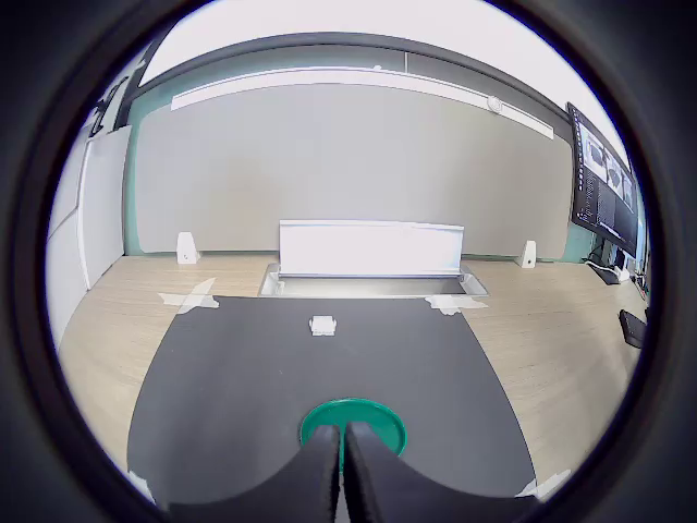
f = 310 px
[INFO] the spot at (225,457) observed depth: 17.6 cm
[INFO] sensor-to-spot at (515,442) distance: 18.6 cm
[INFO] estimated depth of the spot at (468,209): 50.1 cm
[INFO] lens-to-spot at (384,411) distance: 23.9 cm
